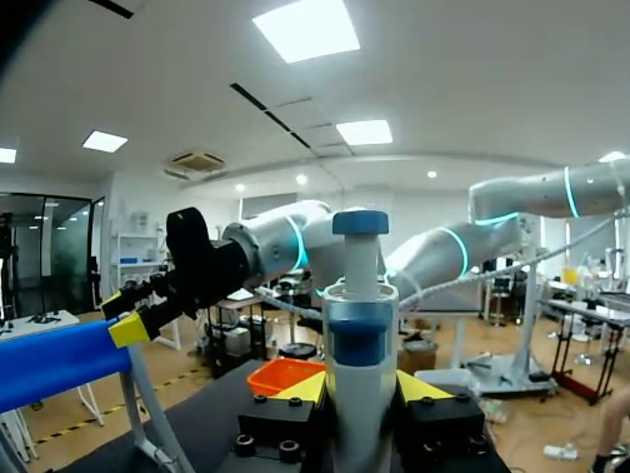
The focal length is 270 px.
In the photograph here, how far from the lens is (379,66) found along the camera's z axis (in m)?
1.821

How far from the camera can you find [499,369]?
1679 millimetres

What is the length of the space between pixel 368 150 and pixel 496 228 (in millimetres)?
3514

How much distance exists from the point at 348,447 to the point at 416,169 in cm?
439.8

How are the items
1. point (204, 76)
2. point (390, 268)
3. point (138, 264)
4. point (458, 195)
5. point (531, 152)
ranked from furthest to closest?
point (458, 195) > point (138, 264) > point (531, 152) > point (204, 76) > point (390, 268)

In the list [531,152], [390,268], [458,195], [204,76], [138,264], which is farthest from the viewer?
[458,195]

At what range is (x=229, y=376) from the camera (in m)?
0.666

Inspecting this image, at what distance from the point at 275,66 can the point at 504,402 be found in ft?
10.630

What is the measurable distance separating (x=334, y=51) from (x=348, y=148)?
6.822ft

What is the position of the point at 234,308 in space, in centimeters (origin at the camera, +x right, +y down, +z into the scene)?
(-61.4, 51.3, 187.0)

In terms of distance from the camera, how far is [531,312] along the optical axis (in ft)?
5.404

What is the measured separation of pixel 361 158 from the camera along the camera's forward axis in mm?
3804

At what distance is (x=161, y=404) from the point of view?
1485 mm

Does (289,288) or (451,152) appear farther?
(451,152)

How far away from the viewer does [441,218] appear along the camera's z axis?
15.944 feet

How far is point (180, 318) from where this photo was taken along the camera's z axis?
4076 millimetres

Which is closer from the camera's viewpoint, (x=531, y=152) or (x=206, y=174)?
(x=531, y=152)

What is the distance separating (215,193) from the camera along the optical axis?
5.715 meters

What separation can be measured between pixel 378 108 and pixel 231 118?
1.602m

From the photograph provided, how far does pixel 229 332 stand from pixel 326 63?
2.692 m

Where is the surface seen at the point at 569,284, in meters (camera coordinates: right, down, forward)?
(4.111, 0.626, 2.797)

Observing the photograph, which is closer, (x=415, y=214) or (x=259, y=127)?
(x=259, y=127)

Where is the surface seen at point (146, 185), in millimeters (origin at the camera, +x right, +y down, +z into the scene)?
(-3239, -1065, 4289)
